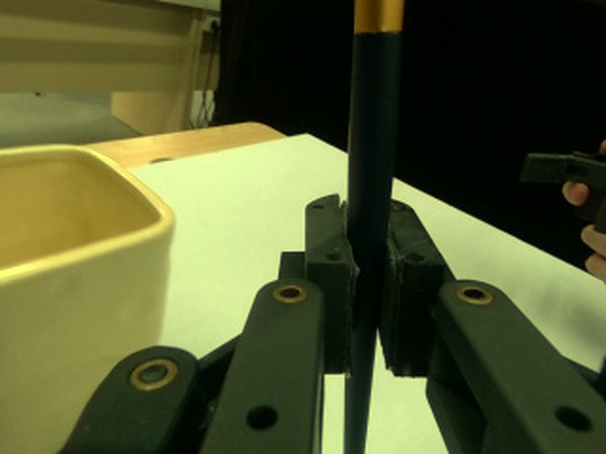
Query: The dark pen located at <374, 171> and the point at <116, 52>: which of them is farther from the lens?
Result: The point at <116, 52> is further away.
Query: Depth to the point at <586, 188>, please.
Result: I'd estimate 0.343 metres.
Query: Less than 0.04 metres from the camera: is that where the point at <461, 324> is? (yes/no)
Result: No.
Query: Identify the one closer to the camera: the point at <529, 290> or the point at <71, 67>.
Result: The point at <529, 290>, by the look of it.
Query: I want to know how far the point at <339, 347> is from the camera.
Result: Estimated at 0.082 metres.
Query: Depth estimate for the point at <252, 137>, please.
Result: It's roughly 0.633 metres from the lens.
